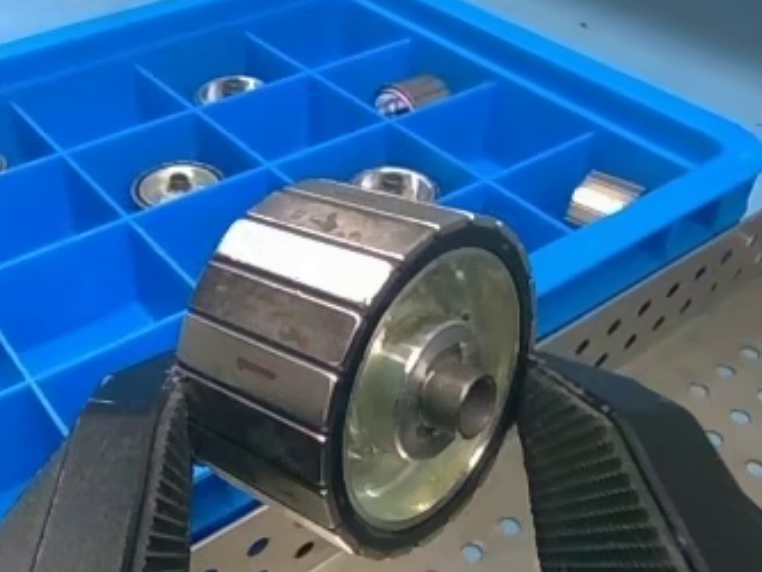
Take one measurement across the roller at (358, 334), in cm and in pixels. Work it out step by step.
Real size ≈ 3.4 cm
Opposite edges: (308, 518), (397, 198)
Size in pixels = √((397 − 308)² + (518 − 198)²) = 332 px
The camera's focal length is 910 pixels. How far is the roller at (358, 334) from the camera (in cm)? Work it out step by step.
Distance = focal length × real size ÷ size in pixels = 910 × 3.4 ÷ 332 = 9.3 cm
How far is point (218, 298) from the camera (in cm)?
9.6
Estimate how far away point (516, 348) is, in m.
0.102
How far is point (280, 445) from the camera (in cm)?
9.0
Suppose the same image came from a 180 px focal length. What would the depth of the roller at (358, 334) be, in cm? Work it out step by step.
Distance = focal length × real size ÷ size in pixels = 180 × 3.4 ÷ 332 = 1.8 cm
